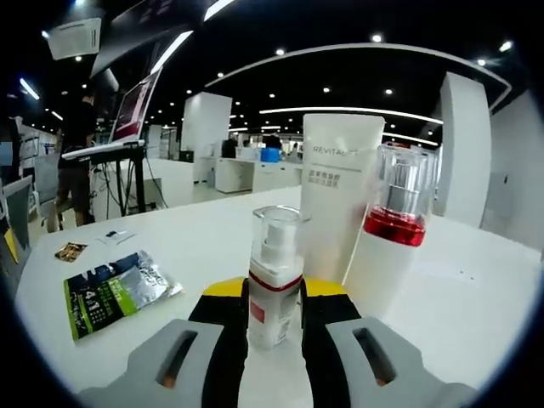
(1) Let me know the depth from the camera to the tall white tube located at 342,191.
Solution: I'd estimate 10.7 centimeters.
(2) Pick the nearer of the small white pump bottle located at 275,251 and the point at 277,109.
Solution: The small white pump bottle located at 275,251 is closest.
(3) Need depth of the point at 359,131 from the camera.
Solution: 9.8 centimeters or so.
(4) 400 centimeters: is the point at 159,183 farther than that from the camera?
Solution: Nope
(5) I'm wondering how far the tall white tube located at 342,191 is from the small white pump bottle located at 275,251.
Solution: ~5.4 centimeters
